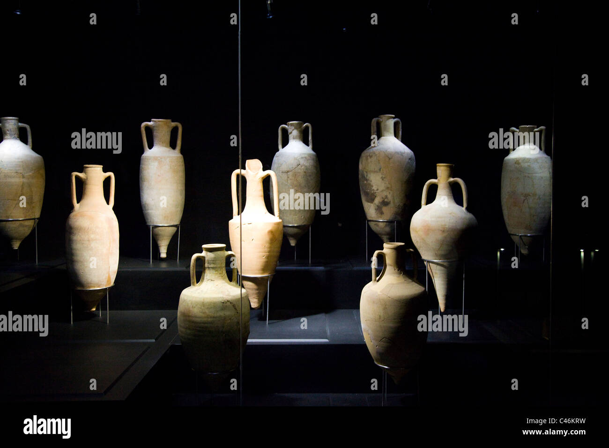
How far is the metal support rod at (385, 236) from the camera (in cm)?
345.1
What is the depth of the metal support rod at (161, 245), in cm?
335.7
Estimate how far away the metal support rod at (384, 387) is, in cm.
256.8
